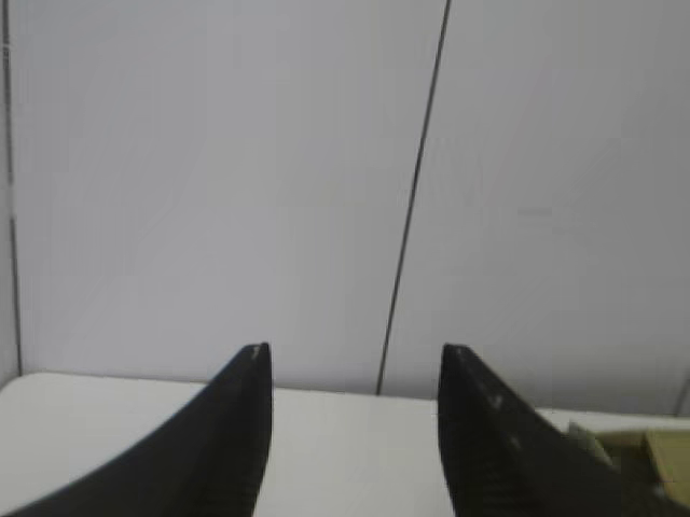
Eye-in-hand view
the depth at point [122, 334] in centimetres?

60.3 centimetres.

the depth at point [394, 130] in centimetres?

55.2 centimetres.

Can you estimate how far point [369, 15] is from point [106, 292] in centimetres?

40.5 centimetres.

